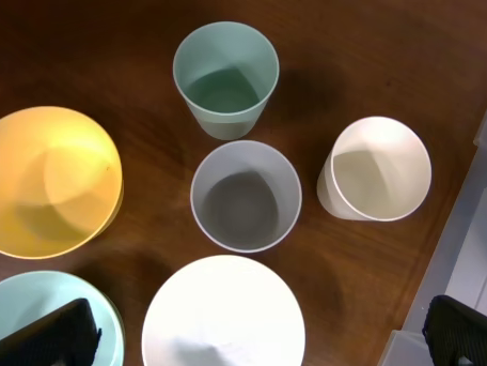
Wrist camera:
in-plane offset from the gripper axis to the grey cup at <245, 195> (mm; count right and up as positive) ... [-18, -69]
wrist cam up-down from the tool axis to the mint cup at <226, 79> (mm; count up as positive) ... 25
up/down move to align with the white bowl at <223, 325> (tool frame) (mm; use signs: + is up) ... -158
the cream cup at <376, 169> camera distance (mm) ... 317
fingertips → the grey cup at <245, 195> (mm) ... 225
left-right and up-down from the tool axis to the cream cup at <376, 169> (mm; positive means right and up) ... [102, -48]
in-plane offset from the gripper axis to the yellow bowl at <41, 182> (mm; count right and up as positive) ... [-197, -53]
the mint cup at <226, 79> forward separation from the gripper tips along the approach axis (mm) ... 265
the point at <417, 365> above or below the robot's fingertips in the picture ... below
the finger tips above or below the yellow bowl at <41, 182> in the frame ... below
